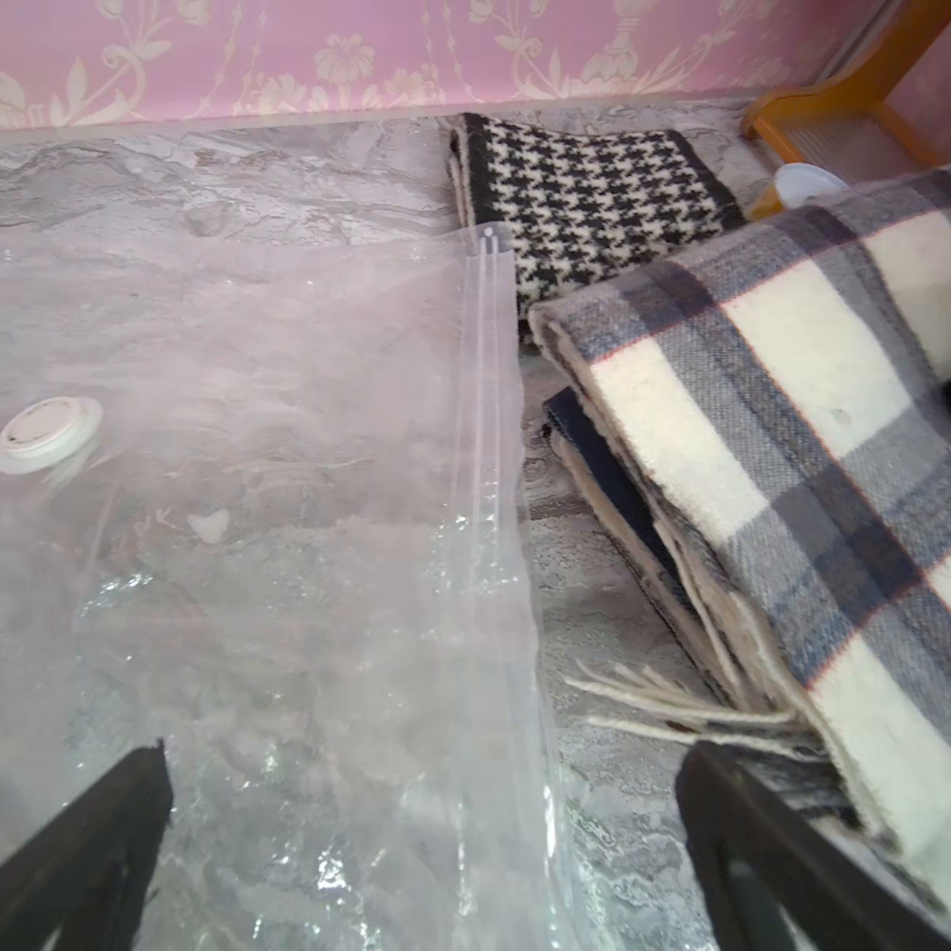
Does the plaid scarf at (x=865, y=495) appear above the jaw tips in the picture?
yes
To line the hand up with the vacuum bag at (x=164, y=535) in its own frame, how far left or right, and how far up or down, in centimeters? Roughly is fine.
left: 14, down: 7
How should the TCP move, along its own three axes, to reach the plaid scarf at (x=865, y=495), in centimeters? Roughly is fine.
right: 20, down: 3, forward: 14
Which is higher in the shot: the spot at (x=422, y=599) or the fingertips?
the spot at (x=422, y=599)
